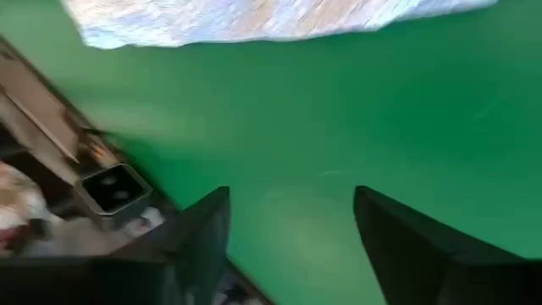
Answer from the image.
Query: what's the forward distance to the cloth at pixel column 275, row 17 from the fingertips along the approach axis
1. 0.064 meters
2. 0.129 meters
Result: 1. 0.064 meters
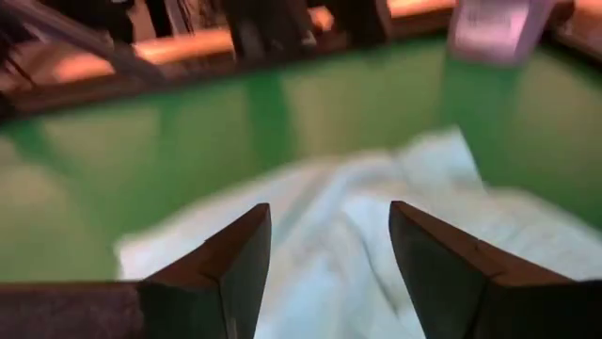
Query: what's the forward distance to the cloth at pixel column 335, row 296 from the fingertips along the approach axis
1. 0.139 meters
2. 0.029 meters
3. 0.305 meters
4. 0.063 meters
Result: 4. 0.063 meters
